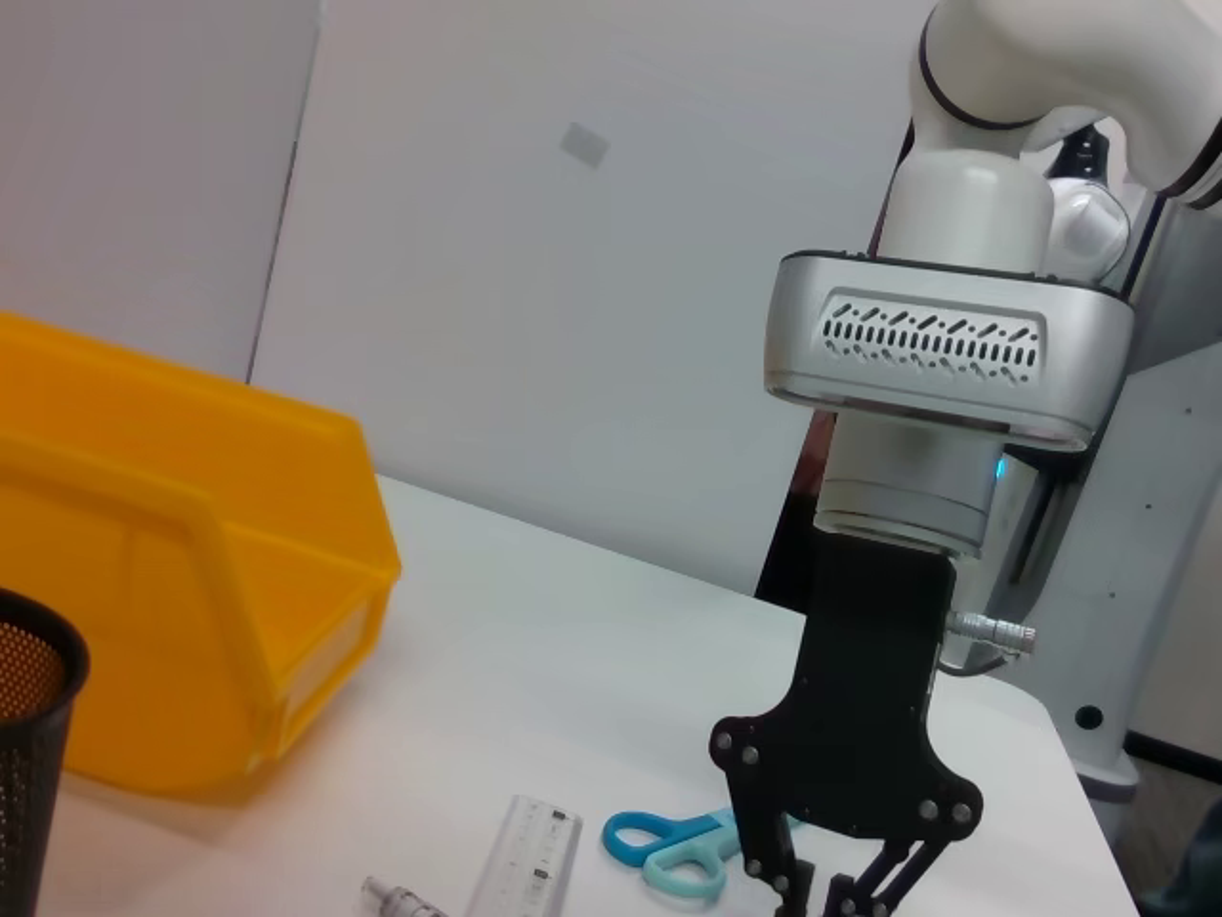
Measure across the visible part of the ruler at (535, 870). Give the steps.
Physical span ≈ 3.0 cm
Edge pixels: (492, 853), (566, 883)
Span in pixels = √((566 - 492)² + (883 - 853)²) = 80 px
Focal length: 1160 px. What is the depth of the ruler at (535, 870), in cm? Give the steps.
Depth = focal length × physical span / span in pixels = 1160 × 3.0 / 80 = 43.5 cm
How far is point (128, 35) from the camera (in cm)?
69.0
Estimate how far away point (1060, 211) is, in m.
1.76
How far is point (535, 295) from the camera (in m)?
0.82
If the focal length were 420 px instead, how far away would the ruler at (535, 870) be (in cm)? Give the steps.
Depth = focal length × physical span / span in pixels = 420 × 3.0 / 80 = 15.8 cm
